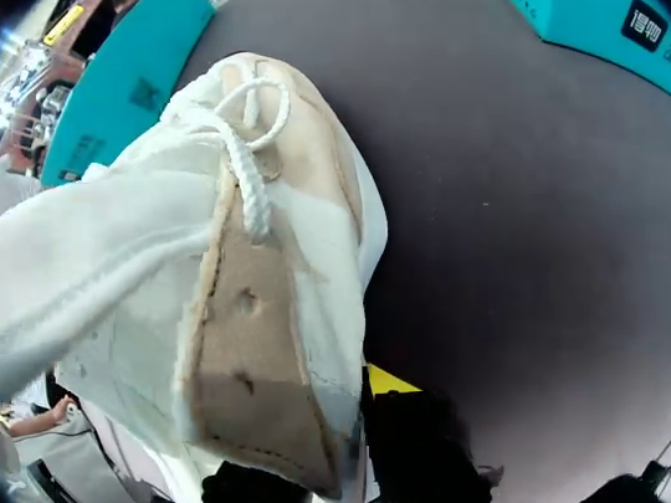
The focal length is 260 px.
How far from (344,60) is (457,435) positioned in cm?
26.2

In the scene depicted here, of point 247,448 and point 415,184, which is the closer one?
point 247,448

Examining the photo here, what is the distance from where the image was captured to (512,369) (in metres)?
0.102

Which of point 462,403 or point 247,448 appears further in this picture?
point 462,403

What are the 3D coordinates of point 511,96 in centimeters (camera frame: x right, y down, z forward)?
(10.9, -10.2, 11.7)

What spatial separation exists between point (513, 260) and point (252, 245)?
0.393ft

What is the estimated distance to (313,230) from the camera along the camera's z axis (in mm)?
84

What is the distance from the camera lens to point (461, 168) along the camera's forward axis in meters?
0.125

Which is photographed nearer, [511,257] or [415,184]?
[511,257]

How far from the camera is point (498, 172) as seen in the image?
0.117m

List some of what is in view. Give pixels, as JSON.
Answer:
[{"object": "shoe", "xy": [179, 287]}]

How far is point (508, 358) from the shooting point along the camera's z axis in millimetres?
104

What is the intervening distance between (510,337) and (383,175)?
0.362 ft

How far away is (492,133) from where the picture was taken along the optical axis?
0.394ft

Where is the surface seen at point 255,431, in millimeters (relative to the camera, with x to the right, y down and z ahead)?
(-21, 45, 52)

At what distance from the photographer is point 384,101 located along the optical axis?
0.478 ft

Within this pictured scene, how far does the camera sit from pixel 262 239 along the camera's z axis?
0.072m

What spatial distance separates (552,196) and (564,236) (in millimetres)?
23
